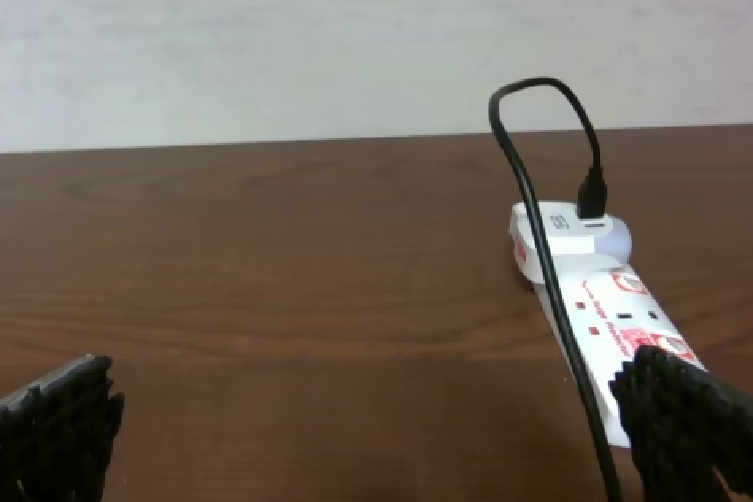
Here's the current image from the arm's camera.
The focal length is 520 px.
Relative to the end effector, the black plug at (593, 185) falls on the right.
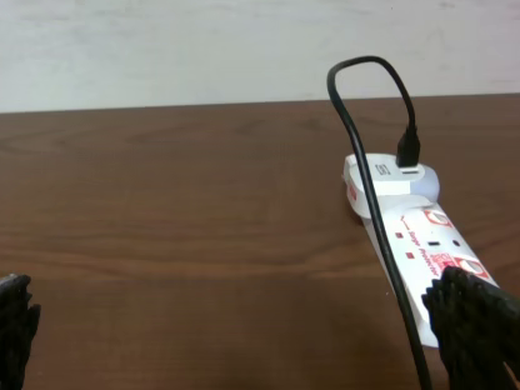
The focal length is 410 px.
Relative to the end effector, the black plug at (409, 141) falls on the right.
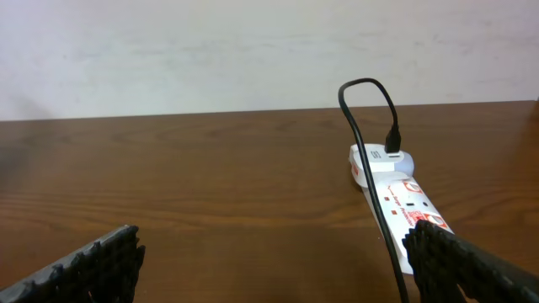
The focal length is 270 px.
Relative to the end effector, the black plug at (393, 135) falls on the right.
